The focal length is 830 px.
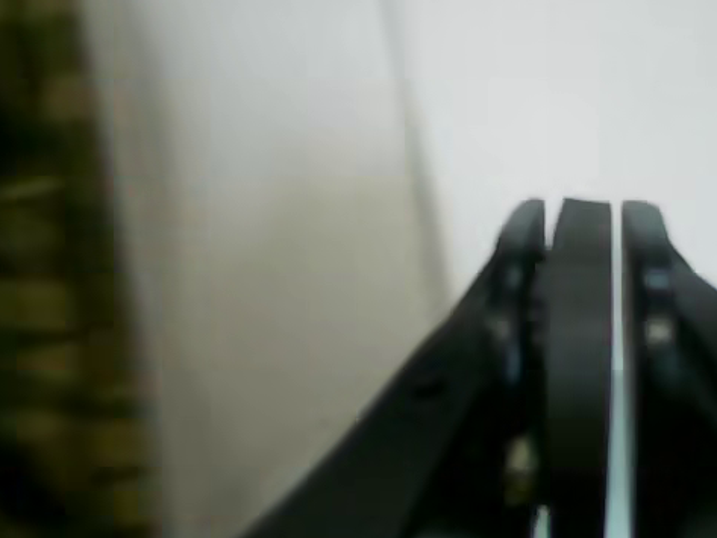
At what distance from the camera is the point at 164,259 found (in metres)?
0.173

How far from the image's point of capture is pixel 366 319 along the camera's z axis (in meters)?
0.164

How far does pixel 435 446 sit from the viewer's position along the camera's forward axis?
2.96 inches

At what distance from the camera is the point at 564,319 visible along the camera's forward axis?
0.086 meters

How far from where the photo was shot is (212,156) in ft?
0.566

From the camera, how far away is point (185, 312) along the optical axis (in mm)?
171

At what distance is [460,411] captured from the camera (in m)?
0.079
